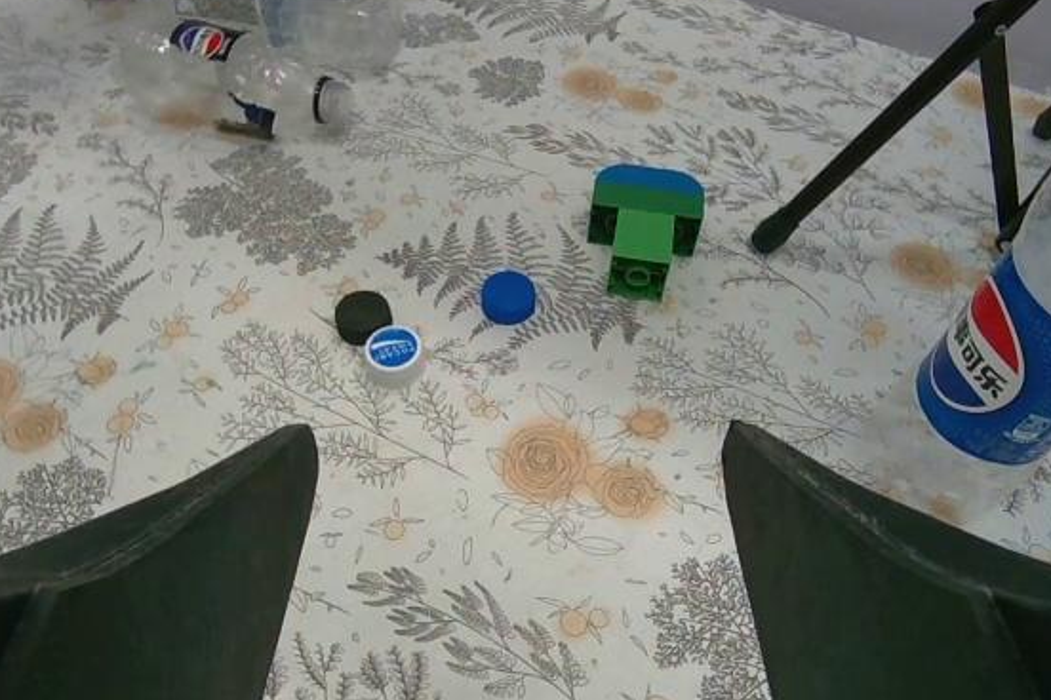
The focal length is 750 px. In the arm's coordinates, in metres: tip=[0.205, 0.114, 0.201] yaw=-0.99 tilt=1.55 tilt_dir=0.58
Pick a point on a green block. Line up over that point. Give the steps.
Green block: at (642, 259)
Going straight down, the gripper lands at: (518, 690)
Error right in the image ≈ 0.063 m
Error up in the image ≈ 0.207 m
Image right, in the arm's axes = (cos(yaw), sin(yaw)) = (cos(-0.99), sin(-0.99)) = (0.549, -0.836)
Image up, in the arm's axes = (-sin(yaw), cos(yaw)) = (0.836, 0.549)
Move = error right * image right + error up * image up = 0.063 * (0.549, -0.836) + 0.207 * (0.836, 0.549) = (0.208, 0.061) m
New position = tip + move = (0.205, 0.114) + (0.208, 0.061) = (0.413, 0.175) m
Distance to move = sqrt(0.208^2 + 0.061^2) = 0.217 m
Lined up to begin with (within 0.02 m)? 0.217 >= 0.02, so no
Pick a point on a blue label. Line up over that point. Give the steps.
Blue label: at (1010, 379)
Going straight down, the gripper lands at: (518, 690)
Error right in the image ≈ 0.171 m
Error up in the image ≈ 0.076 m
Image right, in the arm's axes = (cos(yaw), sin(yaw)) = (cos(-0.99), sin(-0.99)) = (0.549, -0.836)
Image up, in the arm's axes = (-sin(yaw), cos(yaw)) = (0.836, 0.549)
Move = error right * image right + error up * image up = 0.171 * (0.549, -0.836) + 0.076 * (0.836, 0.549) = (0.157, -0.101) m
New position = tip + move = (0.205, 0.114) + (0.157, -0.101) = (0.362, 0.013) m
Distance to move = sqrt(0.157^2 + (-0.101)^2) = 0.187 m
Lined up to begin with (within 0.02 m)? 0.187 >= 0.02, so no
